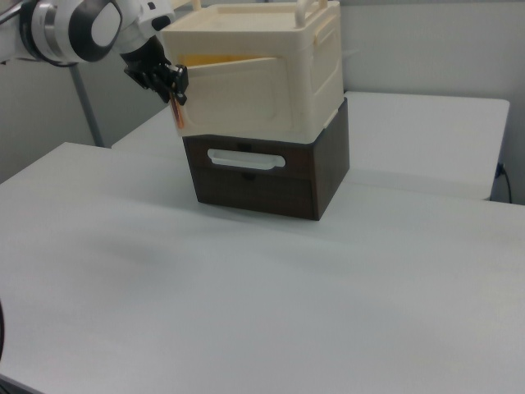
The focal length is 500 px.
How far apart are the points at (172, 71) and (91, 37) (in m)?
0.218
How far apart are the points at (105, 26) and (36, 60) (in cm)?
14.0
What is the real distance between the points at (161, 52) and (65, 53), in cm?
20.5
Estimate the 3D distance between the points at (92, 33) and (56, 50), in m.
0.066
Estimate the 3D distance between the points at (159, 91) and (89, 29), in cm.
29.3
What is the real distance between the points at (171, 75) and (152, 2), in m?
0.152
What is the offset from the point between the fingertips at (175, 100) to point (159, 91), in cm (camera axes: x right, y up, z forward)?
-3.0, 1.4, -2.4
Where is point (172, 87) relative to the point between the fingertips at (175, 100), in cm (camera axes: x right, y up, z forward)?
0.5, 1.4, -6.4
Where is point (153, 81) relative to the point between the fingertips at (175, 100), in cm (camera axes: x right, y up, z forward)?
-3.5, 2.8, -5.2
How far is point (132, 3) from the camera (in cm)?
83.0
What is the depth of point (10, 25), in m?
0.759
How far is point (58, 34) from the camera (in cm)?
73.8
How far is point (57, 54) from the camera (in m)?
0.768
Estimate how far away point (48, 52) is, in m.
0.769
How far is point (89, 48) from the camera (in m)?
0.753
